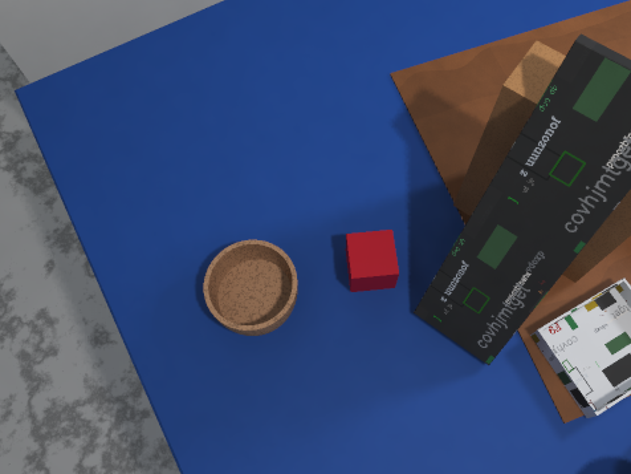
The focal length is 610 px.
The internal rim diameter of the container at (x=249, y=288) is 6.0 centimeters.
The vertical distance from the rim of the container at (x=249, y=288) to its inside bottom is 2.7 centimeters.
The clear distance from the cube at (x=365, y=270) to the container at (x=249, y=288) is 3.9 centimeters.
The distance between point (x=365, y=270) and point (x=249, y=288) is 9.2 centimeters.
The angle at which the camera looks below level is 68 degrees.
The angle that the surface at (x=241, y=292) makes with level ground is 0 degrees.
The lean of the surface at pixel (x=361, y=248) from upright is 90 degrees.
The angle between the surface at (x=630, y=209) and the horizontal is 90 degrees.
